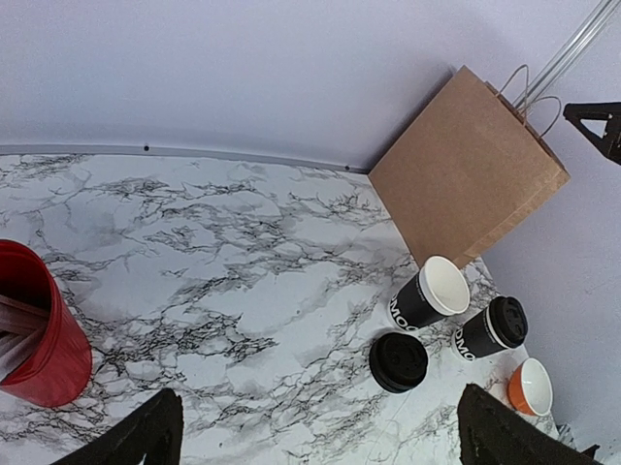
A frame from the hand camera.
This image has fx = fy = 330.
Q1. Which one, the black cup at (499, 328) or the glossy red cup at (52, 377), is farther from the gripper's fingertips?
A1. black cup

Q2. I need the black cup at (499, 328) at the black lid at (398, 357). Do I move it left or right in the picture?
A2. left

Q3. Tell me: is the glossy red cup at (52, 377) closer to or farther from the camera than the black lid?
A3. closer

